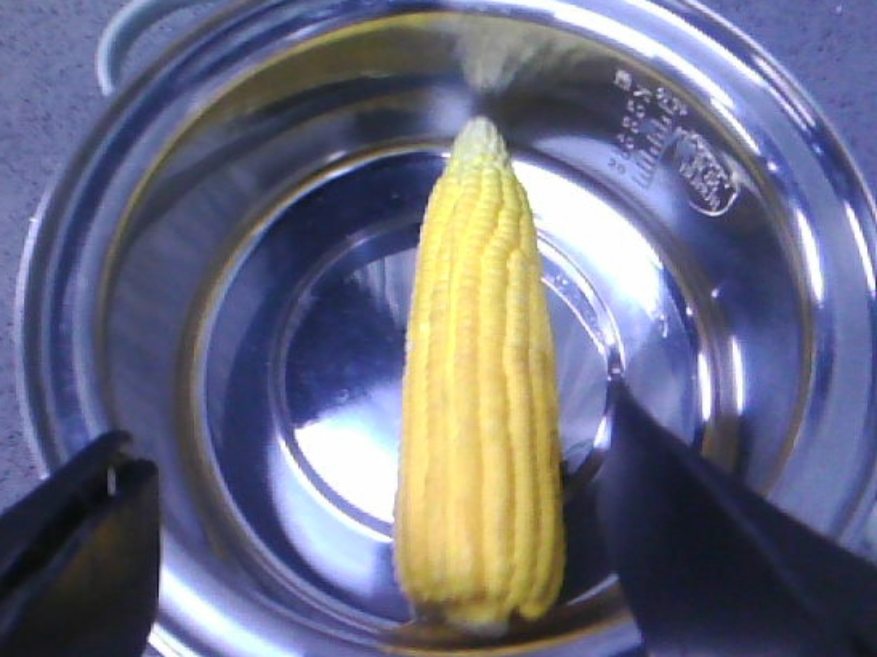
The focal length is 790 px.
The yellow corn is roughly 2 inches across.
